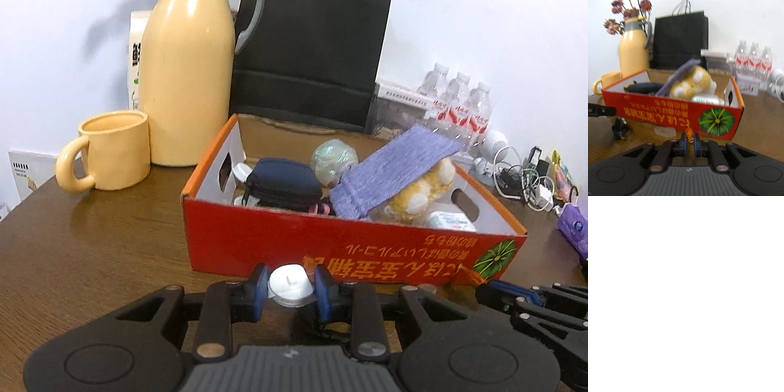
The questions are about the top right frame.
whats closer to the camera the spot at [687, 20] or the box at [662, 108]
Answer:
The box at [662, 108].
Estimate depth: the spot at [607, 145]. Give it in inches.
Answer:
6.2in.
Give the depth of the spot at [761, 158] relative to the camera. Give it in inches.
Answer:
2.1in.
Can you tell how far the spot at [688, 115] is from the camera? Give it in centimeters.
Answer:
18.3cm.
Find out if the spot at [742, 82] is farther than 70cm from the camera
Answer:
No.
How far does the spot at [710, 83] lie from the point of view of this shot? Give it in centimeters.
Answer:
25.0cm.
